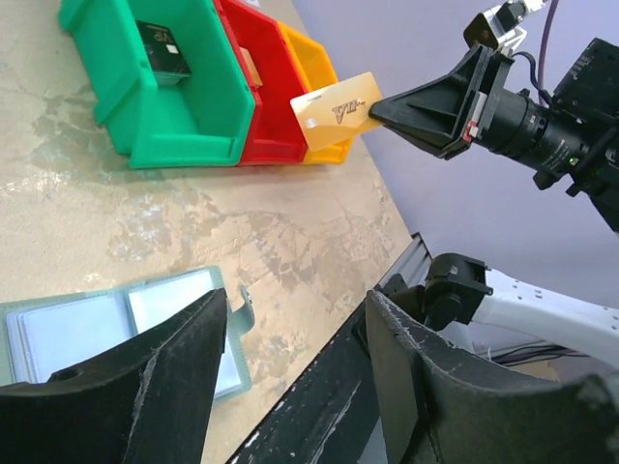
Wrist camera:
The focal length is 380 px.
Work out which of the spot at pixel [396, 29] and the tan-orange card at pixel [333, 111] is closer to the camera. tan-orange card at pixel [333, 111]
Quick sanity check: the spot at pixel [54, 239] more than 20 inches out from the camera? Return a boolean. false
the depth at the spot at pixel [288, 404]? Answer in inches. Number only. 14.2
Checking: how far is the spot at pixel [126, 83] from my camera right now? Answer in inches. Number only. 11.1
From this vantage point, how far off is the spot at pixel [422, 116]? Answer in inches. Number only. 14.0
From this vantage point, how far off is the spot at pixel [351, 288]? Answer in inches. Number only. 21.0
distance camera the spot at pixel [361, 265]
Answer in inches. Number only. 22.8
